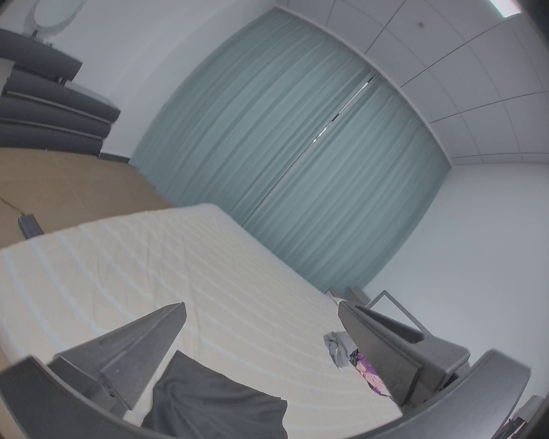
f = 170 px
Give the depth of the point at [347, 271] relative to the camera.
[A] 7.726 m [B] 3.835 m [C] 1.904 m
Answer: C
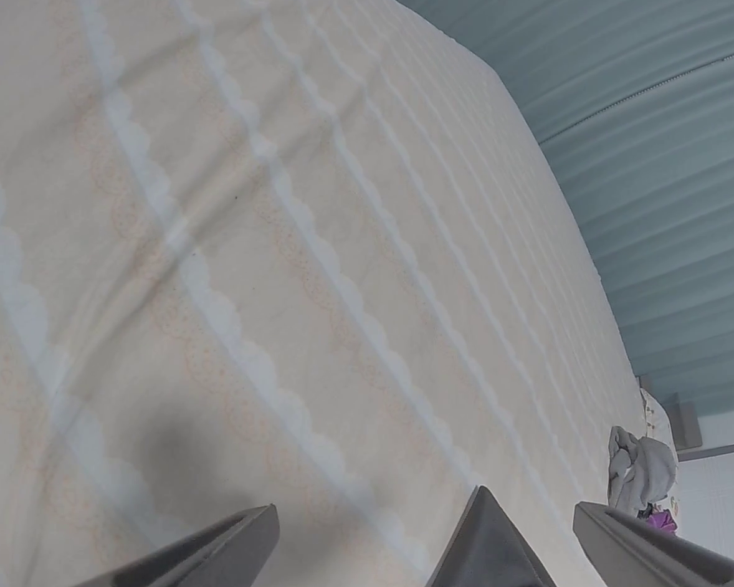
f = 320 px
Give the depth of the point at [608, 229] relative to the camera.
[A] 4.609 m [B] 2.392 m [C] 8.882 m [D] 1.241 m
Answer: D
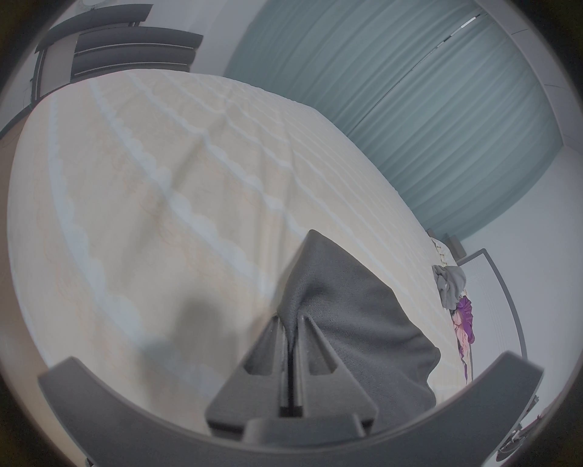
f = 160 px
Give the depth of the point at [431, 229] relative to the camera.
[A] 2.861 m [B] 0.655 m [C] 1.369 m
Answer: C
